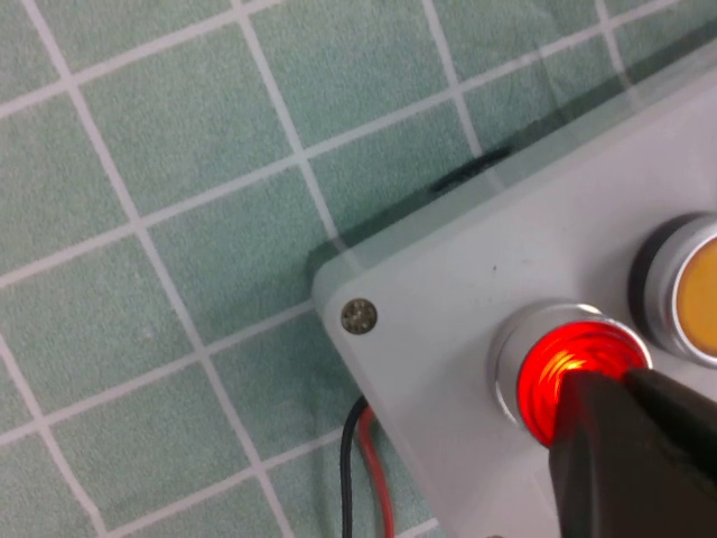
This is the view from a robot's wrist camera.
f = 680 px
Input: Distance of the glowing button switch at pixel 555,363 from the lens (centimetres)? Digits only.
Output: 11.8
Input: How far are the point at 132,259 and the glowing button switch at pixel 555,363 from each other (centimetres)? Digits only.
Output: 11.6
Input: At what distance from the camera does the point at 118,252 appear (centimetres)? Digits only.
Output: 18.2
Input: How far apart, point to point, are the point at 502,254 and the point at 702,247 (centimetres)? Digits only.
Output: 3.5
